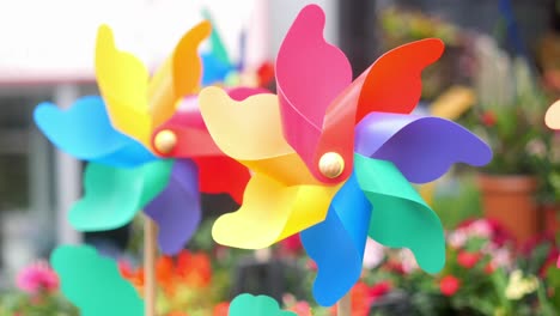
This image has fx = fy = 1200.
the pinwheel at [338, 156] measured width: 22.7 cm
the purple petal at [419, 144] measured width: 5.1 cm
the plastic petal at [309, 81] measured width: 5.7 cm
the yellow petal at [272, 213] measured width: 5.3 cm
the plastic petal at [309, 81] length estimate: 13.3 cm
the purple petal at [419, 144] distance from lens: 95.3 cm
